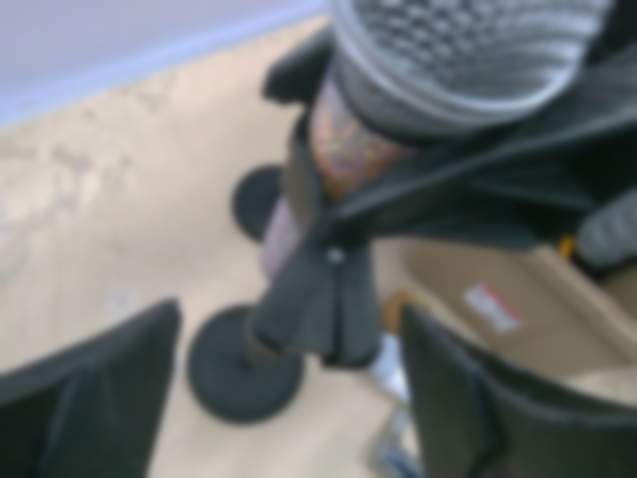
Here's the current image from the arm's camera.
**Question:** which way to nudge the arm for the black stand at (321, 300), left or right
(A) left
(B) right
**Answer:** (B) right

